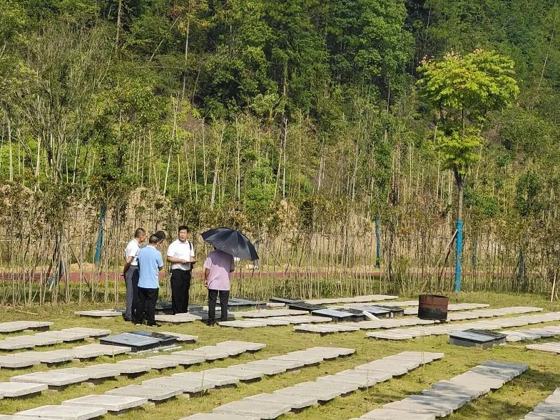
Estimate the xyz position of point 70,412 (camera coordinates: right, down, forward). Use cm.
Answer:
(-188, 182, 846)

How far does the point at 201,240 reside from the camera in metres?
20.4

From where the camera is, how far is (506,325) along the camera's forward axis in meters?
18.2

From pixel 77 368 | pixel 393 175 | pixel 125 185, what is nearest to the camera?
pixel 77 368

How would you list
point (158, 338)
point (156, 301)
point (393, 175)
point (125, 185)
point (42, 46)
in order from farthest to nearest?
point (393, 175) → point (42, 46) → point (125, 185) → point (156, 301) → point (158, 338)

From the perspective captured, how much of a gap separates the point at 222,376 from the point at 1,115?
67.0 feet

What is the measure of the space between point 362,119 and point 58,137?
86.0 ft

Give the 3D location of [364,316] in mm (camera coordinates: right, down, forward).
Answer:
(1573, 2001, 17805)

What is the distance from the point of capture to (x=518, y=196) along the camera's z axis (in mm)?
36563

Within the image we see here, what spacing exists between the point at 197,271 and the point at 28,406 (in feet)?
48.4

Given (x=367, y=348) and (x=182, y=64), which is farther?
(x=182, y=64)

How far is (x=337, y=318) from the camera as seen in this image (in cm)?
1735

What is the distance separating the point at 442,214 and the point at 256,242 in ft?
22.9

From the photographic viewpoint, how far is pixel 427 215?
24000mm

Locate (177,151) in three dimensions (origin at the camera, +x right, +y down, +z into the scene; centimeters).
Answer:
(-384, -220, 3540)

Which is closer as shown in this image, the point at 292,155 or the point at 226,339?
the point at 226,339

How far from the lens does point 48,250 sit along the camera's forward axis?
1728 cm

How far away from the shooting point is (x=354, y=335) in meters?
15.8

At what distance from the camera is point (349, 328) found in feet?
53.6

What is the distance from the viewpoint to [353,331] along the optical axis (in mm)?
16167

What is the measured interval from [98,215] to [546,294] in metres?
12.5

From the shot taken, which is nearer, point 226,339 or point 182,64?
point 226,339

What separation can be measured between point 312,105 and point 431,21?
19.2m
